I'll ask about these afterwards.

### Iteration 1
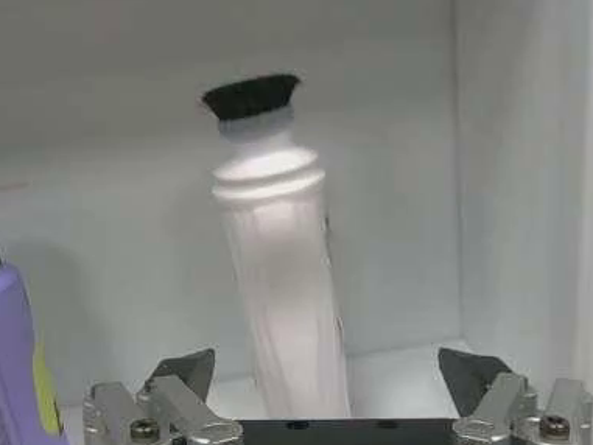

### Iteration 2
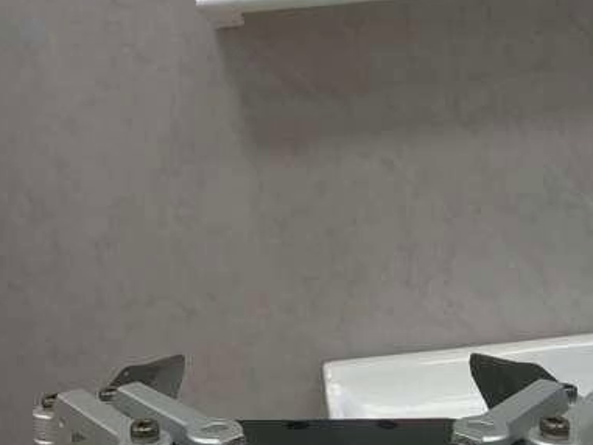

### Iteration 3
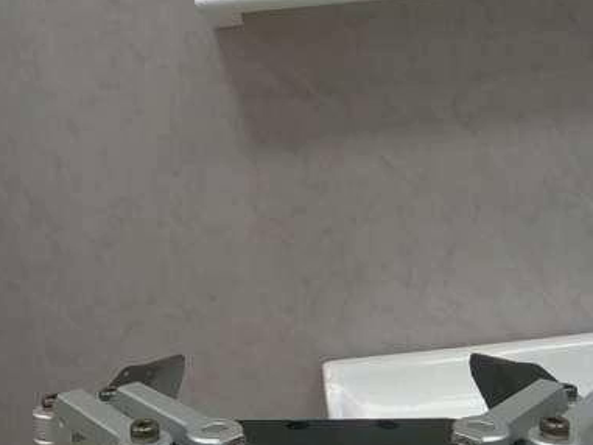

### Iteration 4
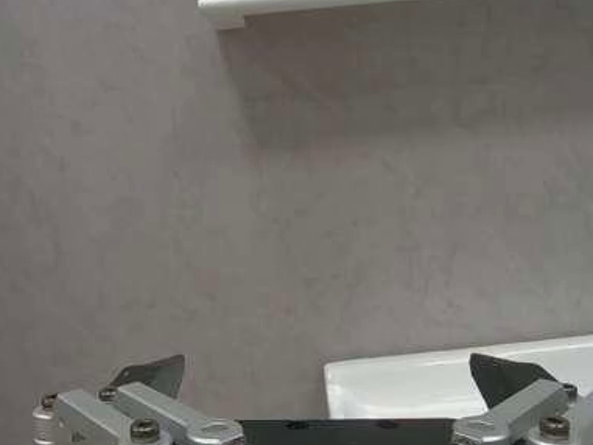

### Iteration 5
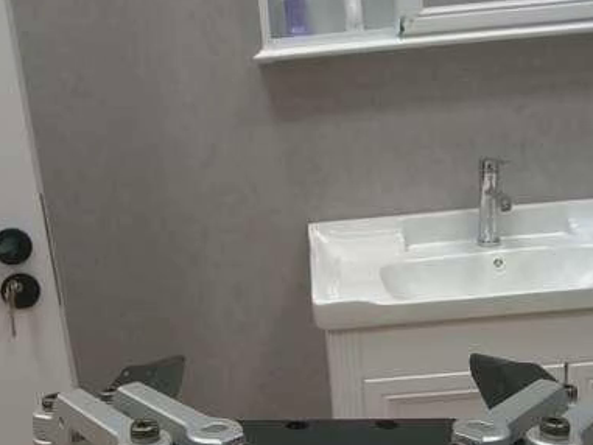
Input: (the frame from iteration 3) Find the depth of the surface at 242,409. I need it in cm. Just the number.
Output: 69.8
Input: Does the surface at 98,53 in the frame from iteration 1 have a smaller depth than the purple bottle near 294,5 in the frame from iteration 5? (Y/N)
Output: Y
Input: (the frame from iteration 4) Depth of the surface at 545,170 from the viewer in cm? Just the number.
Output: 65.2
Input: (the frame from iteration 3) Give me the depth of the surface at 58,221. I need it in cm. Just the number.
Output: 64.9
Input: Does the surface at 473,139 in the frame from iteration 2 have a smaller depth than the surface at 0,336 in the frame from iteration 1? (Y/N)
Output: N
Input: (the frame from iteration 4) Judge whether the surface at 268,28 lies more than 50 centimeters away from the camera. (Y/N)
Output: Y
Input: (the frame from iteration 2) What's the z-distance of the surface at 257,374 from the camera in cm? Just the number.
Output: 69.0
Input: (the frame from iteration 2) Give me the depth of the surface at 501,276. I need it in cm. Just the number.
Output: 67.3
